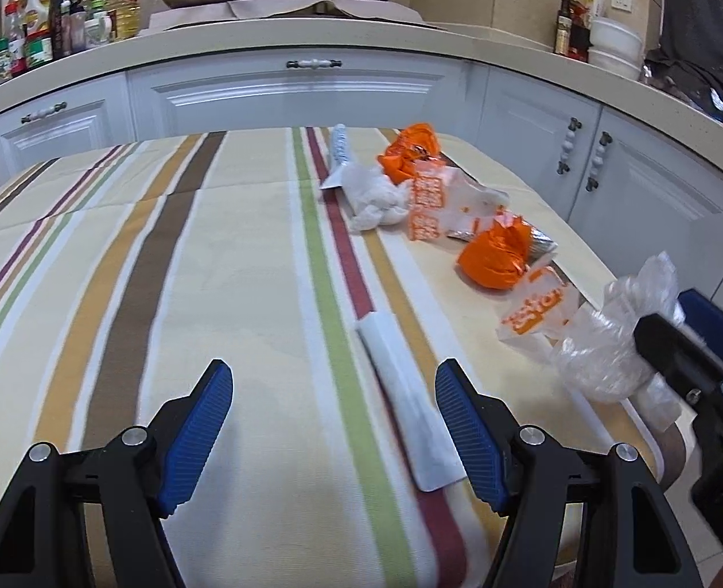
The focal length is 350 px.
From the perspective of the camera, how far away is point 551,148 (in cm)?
60.8

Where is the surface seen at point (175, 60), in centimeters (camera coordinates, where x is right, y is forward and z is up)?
(-35.4, 50.5, 45.2)

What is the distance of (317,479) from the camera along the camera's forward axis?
0.126m

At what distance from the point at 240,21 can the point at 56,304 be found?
0.616 metres

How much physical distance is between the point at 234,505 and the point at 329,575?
4.5 cm

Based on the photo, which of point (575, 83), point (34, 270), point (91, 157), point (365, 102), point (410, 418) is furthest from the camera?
point (365, 102)

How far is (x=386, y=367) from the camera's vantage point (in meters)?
0.168

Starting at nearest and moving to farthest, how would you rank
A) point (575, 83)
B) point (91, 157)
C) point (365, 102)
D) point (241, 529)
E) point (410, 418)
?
1. point (241, 529)
2. point (410, 418)
3. point (91, 157)
4. point (575, 83)
5. point (365, 102)

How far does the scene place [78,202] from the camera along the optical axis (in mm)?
281

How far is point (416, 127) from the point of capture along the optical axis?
1.031 feet

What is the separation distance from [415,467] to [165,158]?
430 mm

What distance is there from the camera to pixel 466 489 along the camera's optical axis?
12.5cm

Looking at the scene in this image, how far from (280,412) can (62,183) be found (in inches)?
17.06

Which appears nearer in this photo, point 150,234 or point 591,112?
point 150,234

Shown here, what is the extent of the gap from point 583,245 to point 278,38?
2.098ft

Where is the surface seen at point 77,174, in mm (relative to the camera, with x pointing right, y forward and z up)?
(-377, 340, 157)

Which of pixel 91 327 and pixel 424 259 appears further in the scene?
pixel 424 259

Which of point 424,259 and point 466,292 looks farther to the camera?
point 424,259

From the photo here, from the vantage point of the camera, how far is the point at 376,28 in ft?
1.948

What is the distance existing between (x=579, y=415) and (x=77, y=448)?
9.64 inches

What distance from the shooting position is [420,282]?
0.723 feet

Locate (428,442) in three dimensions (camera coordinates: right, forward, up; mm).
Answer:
(29, 138, -62)

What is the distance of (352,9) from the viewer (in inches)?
25.45
